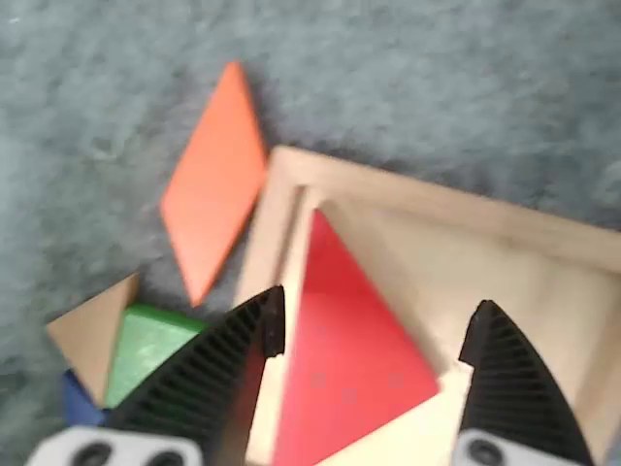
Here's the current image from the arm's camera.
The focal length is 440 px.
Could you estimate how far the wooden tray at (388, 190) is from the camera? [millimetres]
Maybe 130 mm.
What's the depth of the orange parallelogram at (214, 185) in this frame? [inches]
Roughly 5.3 in from the viewpoint.
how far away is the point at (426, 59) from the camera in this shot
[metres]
Its depth is about 0.131 m.
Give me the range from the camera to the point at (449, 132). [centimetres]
13.4 cm.
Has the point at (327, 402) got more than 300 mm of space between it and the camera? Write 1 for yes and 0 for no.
0
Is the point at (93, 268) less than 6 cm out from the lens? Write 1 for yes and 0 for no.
0
